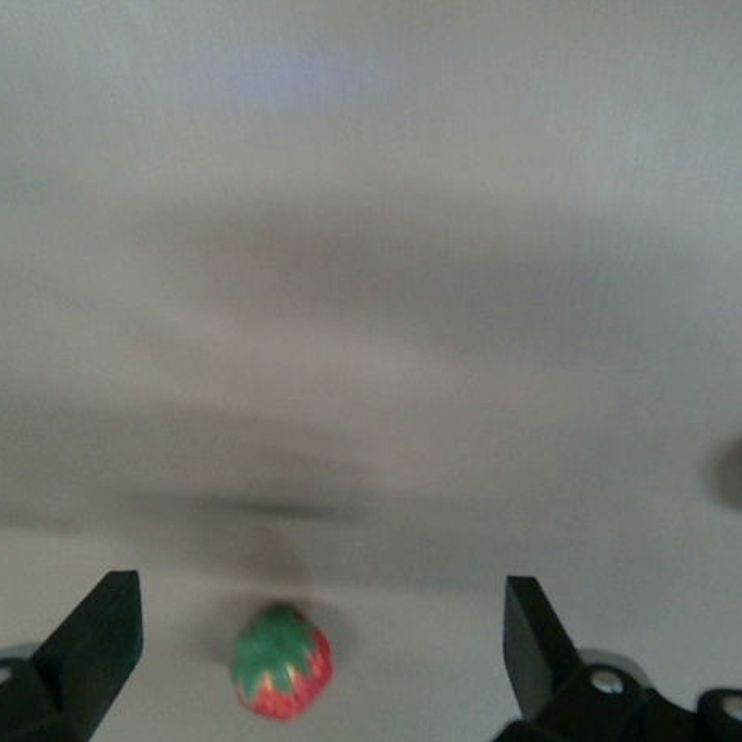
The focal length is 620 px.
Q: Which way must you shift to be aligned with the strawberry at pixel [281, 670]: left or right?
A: left
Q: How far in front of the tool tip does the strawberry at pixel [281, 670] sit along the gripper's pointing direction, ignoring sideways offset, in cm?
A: 2.0
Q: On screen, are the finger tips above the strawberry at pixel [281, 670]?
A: yes
